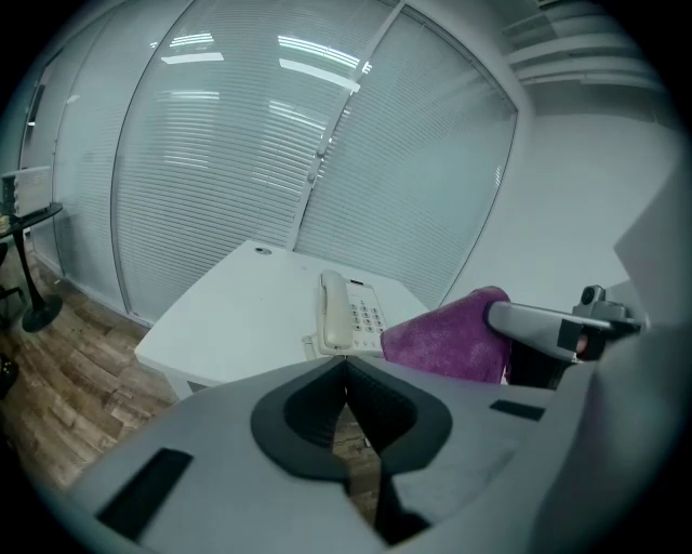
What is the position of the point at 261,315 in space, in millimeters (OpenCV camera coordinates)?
(-177, 78, 302)

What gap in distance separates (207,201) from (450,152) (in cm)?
122.0

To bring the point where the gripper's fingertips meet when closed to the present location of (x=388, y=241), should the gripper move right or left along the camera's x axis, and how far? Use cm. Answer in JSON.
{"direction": "right", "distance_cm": 20.0}

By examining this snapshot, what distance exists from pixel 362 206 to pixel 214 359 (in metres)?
0.75

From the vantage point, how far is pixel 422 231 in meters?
0.84

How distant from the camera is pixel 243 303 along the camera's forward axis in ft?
1.01

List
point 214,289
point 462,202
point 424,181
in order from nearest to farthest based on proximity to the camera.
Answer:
point 214,289, point 424,181, point 462,202

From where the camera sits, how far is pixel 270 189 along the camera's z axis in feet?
1.96

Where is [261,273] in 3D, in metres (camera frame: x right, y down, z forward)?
(-0.260, -0.010, 0.451)

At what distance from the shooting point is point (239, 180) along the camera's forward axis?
546mm

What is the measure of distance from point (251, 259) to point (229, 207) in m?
0.31

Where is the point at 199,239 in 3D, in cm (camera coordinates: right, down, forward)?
(-69.7, -17.3, 59.6)

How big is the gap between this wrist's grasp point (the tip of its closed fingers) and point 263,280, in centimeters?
39.5

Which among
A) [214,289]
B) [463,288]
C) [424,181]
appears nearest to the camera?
[214,289]

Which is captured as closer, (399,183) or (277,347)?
(277,347)

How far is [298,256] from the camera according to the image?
69.3 cm

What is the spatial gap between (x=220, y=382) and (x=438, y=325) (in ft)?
0.87

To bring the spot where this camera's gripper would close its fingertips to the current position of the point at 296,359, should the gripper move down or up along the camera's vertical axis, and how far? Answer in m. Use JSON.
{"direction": "down", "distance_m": 0.083}

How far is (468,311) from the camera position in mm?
125

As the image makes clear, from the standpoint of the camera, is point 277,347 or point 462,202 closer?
point 277,347

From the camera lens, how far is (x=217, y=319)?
242 millimetres

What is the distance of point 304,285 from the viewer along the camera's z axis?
1.599 ft

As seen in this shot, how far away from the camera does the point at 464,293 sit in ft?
3.22

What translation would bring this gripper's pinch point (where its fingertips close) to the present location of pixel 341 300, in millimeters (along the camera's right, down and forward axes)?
(-23, -6, 217)

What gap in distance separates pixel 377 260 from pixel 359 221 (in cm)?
23.1

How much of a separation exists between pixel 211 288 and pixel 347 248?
0.60m

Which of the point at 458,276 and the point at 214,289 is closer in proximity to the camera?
the point at 214,289
